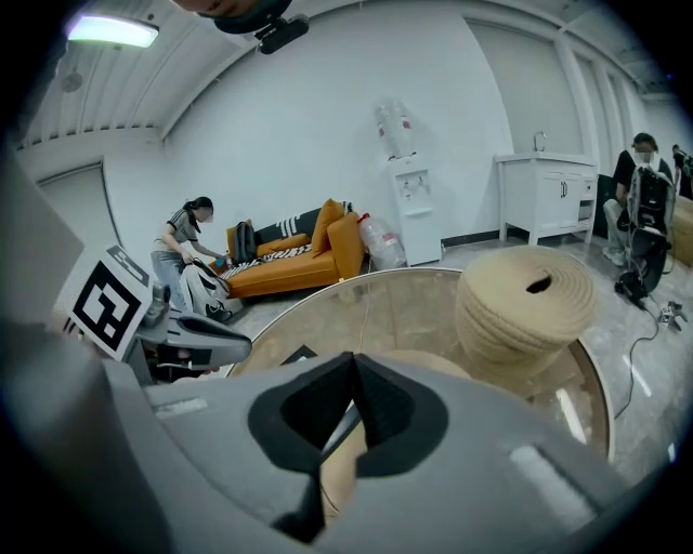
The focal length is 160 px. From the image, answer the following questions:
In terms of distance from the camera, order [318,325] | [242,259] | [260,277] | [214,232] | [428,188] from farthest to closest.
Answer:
[214,232], [242,259], [260,277], [428,188], [318,325]

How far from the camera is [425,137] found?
1.103 meters

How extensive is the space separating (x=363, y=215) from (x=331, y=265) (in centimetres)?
61.6

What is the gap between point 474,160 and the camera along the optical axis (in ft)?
3.591

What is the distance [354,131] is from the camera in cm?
117.4

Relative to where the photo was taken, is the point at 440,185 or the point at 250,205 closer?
the point at 440,185

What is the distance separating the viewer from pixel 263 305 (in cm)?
147.9

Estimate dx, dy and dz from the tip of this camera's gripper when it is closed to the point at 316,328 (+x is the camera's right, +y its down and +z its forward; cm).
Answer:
(-8.9, 10.9, 34.2)

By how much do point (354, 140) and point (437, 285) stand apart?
1.463 meters

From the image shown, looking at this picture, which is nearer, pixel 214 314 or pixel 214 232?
pixel 214 314

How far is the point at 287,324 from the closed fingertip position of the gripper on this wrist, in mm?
341

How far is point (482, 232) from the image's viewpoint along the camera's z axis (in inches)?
54.17

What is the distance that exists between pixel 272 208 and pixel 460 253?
6.479ft

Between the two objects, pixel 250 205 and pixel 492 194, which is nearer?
pixel 492 194

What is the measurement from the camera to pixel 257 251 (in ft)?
5.371

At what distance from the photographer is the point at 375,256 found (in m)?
1.373

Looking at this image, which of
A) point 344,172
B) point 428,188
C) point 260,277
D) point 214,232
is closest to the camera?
point 428,188

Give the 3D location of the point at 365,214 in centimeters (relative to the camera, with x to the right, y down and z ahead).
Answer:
(13.5, -50.3, 139.2)

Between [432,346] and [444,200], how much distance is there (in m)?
1.410

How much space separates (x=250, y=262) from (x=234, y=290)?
33.1 centimetres

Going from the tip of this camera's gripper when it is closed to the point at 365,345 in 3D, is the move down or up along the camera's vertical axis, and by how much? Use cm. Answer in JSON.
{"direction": "down", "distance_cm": 19.0}

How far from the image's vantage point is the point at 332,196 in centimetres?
149.3

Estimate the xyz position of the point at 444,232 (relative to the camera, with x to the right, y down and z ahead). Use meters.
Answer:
(0.933, -0.394, 1.467)

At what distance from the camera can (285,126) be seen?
1204 mm

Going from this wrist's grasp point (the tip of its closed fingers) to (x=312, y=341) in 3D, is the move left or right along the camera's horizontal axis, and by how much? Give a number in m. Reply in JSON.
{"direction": "left", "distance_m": 0.101}

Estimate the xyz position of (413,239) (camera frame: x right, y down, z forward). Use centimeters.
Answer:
(50.7, -26.0, 125.9)

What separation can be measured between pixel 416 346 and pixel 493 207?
1.677 meters
